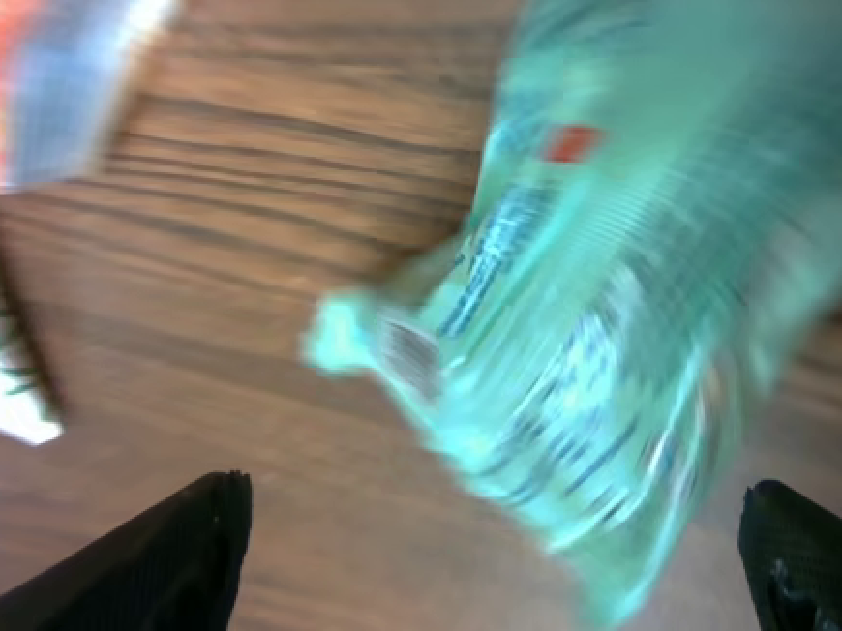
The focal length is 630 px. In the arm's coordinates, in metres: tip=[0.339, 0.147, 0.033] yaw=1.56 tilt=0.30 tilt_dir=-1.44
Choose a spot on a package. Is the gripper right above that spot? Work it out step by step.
Package: pixel (26, 14)
Going straight down, the gripper lands at: (560, 349)
Gap right in the image ≈ -0.089 m
Gap up in the image ≈ 0.066 m
Image right, in the arm's axes = (cos(yaw), sin(yaw)) = (cos(1.56), sin(1.56)) = (0.011, 1.000)
Image up, in the arm's axes = (-sin(yaw), cos(yaw)) = (-1.000, 0.011)
Move = gap right × image right + gap up × image up = -0.089 × (0.011, 1.000) + 0.066 × (-1.000, 0.011) = (-0.067, -0.088) m
Target = tip + move = (0.339, 0.147) + (-0.067, -0.088) = (0.272, 0.059) m
Length of the move = √((-0.067)² + (-0.088)²) = 0.111 m
Lined up (within 0.02 m)? 0.111 ≥ 0.02, so no
